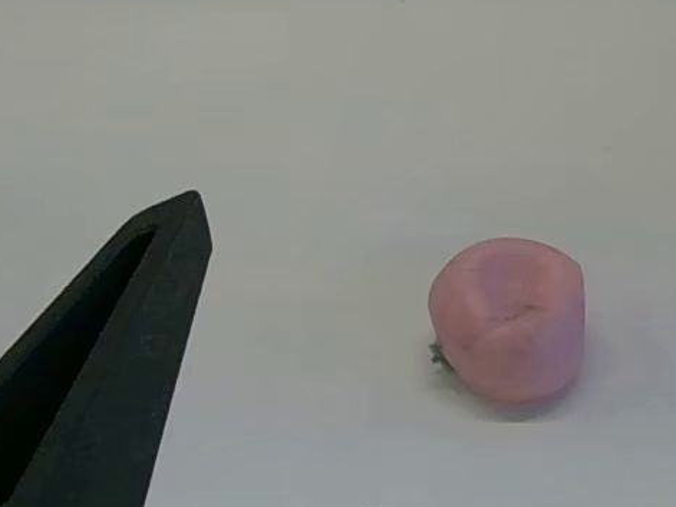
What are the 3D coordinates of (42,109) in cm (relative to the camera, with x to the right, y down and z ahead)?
(-17.7, -8.8, 60.0)

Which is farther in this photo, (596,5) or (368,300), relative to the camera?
(596,5)

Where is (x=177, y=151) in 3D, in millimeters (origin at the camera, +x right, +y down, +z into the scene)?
(-88, -58, 545)

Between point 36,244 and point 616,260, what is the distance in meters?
0.29

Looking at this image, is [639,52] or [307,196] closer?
[307,196]

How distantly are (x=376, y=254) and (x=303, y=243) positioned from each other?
0.04 meters

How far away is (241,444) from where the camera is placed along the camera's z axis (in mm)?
369

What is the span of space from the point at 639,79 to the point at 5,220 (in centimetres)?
36.5

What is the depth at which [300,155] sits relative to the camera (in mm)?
524

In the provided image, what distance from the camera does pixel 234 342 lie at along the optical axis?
415 millimetres

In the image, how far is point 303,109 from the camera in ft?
1.85

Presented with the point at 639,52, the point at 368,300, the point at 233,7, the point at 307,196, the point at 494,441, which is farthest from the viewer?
the point at 233,7

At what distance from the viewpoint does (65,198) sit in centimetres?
51.9

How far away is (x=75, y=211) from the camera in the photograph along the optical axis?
50.8 cm

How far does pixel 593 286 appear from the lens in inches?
16.13

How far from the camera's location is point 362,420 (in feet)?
1.21

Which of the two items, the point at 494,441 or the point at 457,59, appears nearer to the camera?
the point at 494,441

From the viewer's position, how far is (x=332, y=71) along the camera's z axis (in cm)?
59.7

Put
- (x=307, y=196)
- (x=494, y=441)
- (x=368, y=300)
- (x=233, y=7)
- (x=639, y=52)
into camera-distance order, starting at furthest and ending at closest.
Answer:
(x=233, y=7) > (x=639, y=52) > (x=307, y=196) > (x=368, y=300) > (x=494, y=441)

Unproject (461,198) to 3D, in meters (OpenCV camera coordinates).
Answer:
(0.065, -0.028, 0.473)

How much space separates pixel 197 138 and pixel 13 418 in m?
0.47

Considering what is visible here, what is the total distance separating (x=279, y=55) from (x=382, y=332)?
0.28 meters

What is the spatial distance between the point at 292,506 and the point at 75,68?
398mm
